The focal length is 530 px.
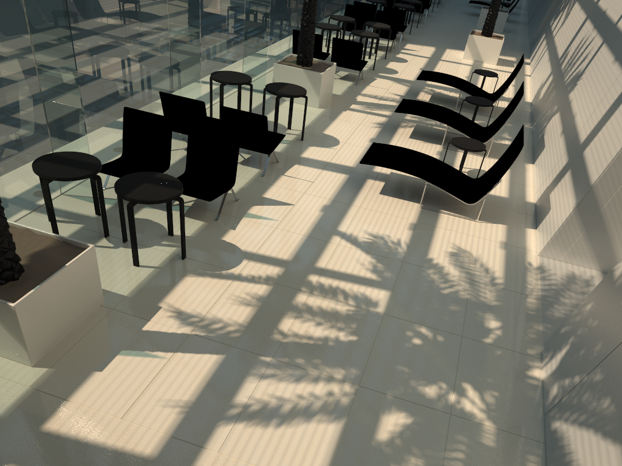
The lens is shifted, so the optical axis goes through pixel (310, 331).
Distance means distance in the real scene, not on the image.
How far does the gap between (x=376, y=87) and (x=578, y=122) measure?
549cm

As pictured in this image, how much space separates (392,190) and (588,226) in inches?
108

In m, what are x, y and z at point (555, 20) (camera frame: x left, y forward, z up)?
(-7.07, 15.32, 8.99)

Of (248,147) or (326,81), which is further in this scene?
(326,81)

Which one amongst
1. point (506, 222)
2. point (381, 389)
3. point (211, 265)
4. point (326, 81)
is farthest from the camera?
point (326, 81)

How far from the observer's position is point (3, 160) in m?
5.66

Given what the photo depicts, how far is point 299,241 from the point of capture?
6.48 m

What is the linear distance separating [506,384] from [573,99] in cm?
656

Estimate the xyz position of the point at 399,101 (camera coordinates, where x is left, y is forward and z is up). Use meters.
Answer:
(-1.94, 11.57, 5.04)

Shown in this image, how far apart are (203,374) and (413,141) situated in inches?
275

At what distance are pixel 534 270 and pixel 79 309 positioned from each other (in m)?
5.25

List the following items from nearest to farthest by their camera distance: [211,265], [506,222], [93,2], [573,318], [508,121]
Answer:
[573,318] < [211,265] < [93,2] < [506,222] < [508,121]

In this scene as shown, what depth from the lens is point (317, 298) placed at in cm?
561

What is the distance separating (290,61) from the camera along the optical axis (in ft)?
34.9

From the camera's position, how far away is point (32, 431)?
3.92m

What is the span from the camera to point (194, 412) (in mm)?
4237

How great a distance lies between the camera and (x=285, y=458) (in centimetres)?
400

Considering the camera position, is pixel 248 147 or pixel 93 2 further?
pixel 248 147

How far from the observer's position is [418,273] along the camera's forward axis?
20.4 ft

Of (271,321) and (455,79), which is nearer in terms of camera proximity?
(271,321)

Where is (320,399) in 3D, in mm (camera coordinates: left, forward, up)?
(-80, 4509, -581)

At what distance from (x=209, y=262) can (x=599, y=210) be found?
4.67 meters

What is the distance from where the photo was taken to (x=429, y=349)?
5.19 metres
